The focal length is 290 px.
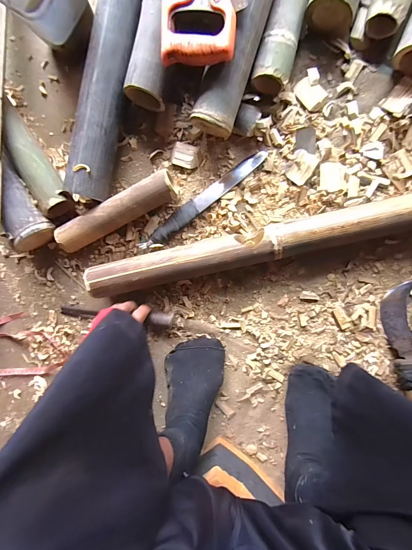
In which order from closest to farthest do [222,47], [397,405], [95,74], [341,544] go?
[341,544]
[397,405]
[222,47]
[95,74]

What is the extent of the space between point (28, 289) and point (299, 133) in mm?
602

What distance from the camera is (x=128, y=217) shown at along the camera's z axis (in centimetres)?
52.0

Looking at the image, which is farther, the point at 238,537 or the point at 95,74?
the point at 95,74

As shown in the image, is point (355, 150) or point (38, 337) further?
point (38, 337)

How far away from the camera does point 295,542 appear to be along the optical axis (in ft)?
0.955

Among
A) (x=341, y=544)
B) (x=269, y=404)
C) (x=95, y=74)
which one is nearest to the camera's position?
(x=341, y=544)

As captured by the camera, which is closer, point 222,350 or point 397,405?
point 397,405

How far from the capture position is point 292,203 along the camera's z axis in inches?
20.31

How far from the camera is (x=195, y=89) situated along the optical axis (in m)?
0.508

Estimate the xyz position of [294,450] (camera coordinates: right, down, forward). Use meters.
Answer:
(0.148, 0.292, 0.480)

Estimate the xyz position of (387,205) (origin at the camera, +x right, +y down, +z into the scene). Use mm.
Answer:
(286, -110, 454)

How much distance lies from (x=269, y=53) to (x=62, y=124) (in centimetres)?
39.6

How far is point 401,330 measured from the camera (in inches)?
19.50

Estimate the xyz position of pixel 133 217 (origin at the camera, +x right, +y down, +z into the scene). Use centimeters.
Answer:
(-13.2, -10.5, 52.5)

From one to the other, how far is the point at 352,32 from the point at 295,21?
4.62 inches

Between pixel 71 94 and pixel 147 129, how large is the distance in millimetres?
163

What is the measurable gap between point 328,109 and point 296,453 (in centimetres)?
58.0

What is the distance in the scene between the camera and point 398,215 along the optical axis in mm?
439

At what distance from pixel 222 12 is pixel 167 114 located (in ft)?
0.562

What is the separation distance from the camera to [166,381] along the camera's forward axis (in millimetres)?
559

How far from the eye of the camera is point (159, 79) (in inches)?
18.32

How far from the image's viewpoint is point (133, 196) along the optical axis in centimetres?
49.6
